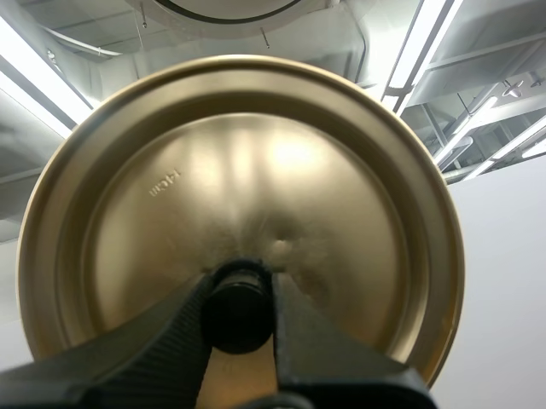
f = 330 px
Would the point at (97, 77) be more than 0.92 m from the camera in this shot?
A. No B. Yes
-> B
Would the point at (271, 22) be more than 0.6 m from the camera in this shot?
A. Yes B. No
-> A
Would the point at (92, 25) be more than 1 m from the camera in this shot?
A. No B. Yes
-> B
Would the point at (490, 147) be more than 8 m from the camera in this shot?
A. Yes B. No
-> B
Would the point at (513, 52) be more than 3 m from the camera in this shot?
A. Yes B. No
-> B
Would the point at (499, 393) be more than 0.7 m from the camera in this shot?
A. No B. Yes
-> A
